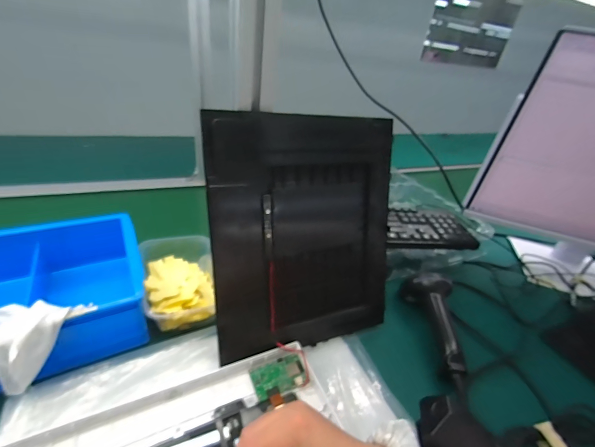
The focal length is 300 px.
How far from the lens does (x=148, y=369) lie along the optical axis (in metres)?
0.347

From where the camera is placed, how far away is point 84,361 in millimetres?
339

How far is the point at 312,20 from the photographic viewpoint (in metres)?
0.621

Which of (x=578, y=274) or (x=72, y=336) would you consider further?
(x=578, y=274)

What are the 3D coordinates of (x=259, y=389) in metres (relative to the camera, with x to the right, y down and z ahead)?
(-0.043, 0.189, 0.346)

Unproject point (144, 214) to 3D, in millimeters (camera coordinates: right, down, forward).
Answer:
(-479, -29, 950)

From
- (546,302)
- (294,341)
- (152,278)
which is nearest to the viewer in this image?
(294,341)

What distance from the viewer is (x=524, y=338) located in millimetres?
454

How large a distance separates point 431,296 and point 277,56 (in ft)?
1.912

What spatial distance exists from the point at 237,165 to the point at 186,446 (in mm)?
279

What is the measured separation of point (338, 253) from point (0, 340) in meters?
0.360

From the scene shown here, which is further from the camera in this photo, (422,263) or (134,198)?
(134,198)

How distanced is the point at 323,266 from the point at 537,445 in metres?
0.310

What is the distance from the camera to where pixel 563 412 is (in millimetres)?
369

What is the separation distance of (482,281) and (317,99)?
520 millimetres

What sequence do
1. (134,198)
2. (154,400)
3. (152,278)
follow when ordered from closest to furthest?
(154,400) < (152,278) < (134,198)

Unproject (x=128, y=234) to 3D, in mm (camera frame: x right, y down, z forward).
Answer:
(-245, 16, 440)

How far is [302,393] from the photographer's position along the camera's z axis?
349mm

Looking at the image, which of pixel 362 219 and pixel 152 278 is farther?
pixel 152 278

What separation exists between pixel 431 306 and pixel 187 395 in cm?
34.4

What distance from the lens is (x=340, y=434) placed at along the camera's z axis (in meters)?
0.225

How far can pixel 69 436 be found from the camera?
0.948 ft

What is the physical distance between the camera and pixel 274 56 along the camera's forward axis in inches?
26.45
